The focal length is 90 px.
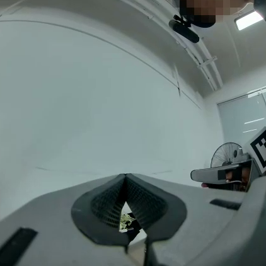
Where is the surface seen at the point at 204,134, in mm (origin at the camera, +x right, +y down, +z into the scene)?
(1391, 44, 1648)

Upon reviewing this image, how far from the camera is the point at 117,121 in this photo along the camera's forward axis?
606mm

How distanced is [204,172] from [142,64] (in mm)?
1080

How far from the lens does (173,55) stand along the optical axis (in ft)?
4.749

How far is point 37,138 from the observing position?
33.2 cm

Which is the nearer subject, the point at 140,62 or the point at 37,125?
the point at 37,125

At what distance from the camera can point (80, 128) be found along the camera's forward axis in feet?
1.528

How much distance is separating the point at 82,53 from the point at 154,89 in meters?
0.711

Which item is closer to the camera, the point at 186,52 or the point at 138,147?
the point at 138,147

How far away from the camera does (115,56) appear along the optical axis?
2.234 ft

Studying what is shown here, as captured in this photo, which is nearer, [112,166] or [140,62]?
[112,166]

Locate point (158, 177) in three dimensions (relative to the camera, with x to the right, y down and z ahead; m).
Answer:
(0.215, 0.374, 0.749)

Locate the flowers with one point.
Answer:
[127, 221]

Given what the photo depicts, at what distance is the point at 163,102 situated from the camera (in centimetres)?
94.5

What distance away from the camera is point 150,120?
78.7cm

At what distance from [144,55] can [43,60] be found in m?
1.026

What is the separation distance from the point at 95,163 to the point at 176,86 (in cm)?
139.4

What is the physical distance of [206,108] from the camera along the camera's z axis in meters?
2.064
